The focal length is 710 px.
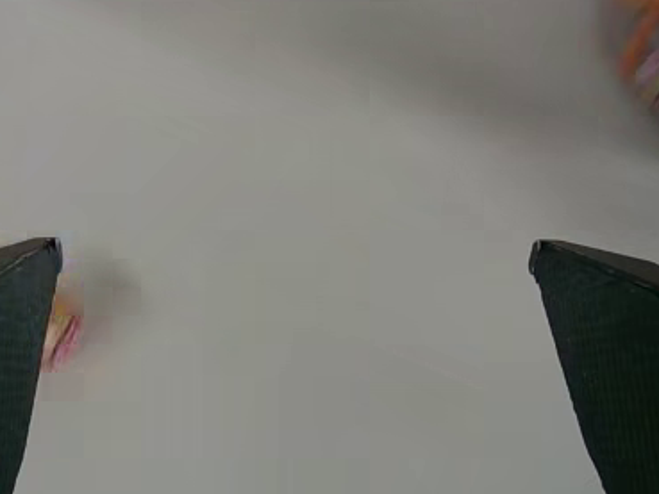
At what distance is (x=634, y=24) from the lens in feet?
0.96

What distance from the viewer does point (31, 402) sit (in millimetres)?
88

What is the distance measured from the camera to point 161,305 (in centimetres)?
22.5

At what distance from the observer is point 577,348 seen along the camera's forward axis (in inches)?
3.76

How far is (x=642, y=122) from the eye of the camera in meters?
0.28

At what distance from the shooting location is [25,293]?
85 millimetres
